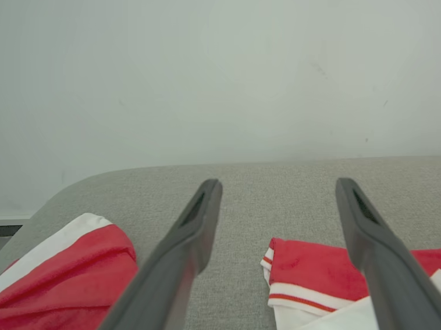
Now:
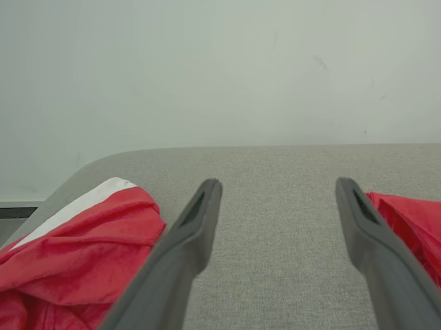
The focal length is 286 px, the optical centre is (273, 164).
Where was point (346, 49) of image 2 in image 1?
[345, 53]
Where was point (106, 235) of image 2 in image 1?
[64, 301]
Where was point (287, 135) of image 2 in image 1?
[283, 145]
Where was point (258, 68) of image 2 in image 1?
[251, 75]
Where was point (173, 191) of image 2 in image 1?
[154, 224]
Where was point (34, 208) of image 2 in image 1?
[19, 227]
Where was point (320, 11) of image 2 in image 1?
[317, 14]
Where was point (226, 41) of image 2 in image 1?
[215, 48]
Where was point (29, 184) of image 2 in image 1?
[13, 201]
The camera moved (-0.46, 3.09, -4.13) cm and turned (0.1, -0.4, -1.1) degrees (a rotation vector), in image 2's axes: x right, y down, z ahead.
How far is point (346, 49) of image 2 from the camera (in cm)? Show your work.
Same point in image 1: (345, 53)
Lens distortion: small
Without the rotation = (345, 53) rotated by (-0.1, 0.4, 1.1) degrees = (349, 55)
Disparity in y = 55 − 49 = 6 px, too small to triangulate
Depth ≈ 63.5 cm
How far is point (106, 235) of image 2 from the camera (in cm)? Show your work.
Same point in image 1: (64, 301)
Lens distortion: too large to triangulate
Depth ≈ 22.5 cm
